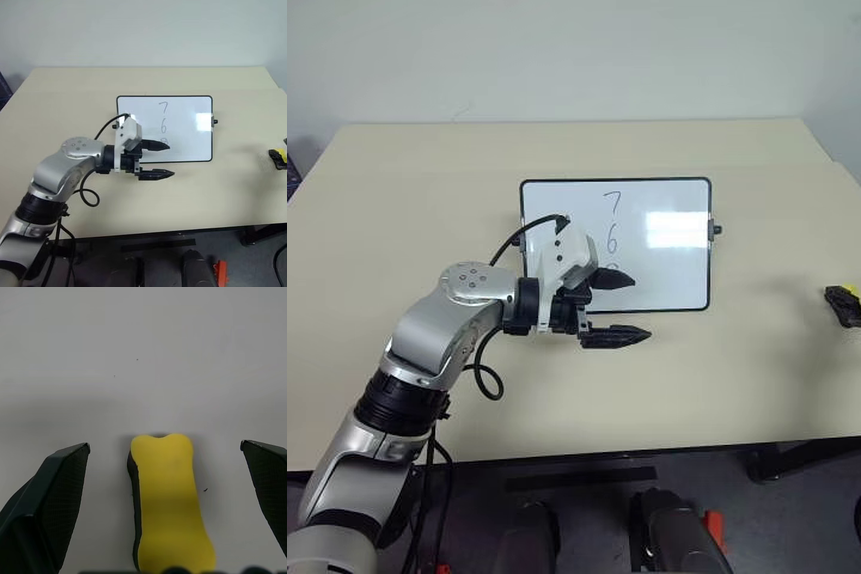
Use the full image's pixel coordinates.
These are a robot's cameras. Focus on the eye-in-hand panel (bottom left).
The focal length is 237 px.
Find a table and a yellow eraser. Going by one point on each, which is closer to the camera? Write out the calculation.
Table: pixel (132, 359), depth ≈ 18.5 cm
Yellow eraser: pixel (171, 499), depth ≈ 12.2 cm
Compare the depths: 12.2 < 18.5
Answer: yellow eraser
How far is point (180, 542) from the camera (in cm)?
11.1
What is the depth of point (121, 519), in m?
0.134
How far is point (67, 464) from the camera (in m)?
0.078
